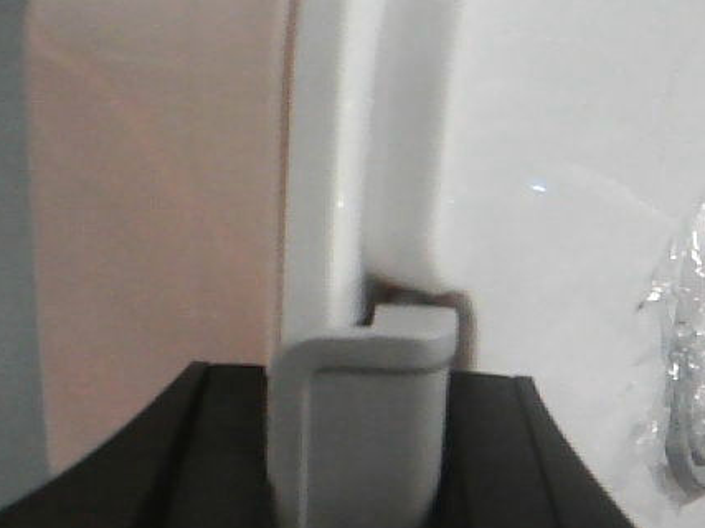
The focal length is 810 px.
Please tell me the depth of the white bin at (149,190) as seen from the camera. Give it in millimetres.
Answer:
about 125 millimetres
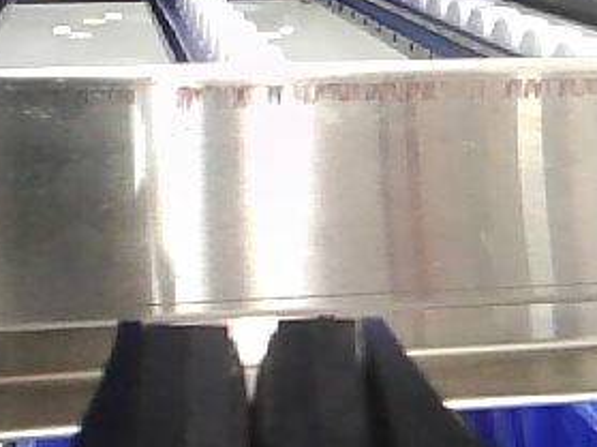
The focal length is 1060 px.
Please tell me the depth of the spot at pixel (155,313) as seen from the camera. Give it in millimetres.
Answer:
about 271 millimetres
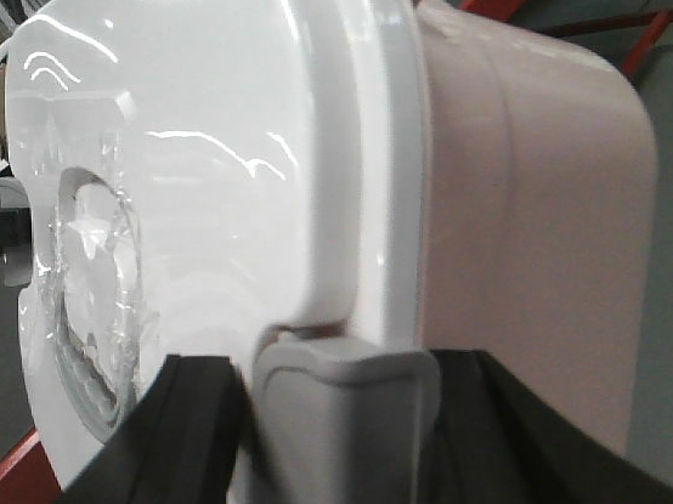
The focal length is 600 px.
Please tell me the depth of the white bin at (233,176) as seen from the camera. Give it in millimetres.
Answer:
about 114 millimetres
